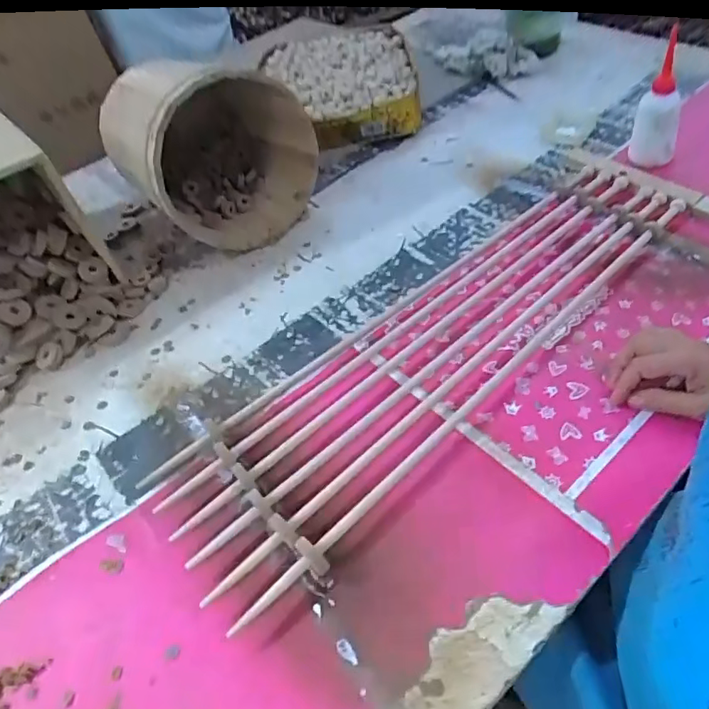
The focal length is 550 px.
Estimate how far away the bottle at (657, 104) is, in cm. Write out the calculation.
Opposite edges: (677, 23), (643, 168)
Real size ≈ 20.9 cm
Size in pixels = sqrt((677 - 643)^2 + (168 - 23)^2) = 149 px
Depth = focal length * real size / size in pixels = 550 * 20.9 / 149 = 77.1 cm
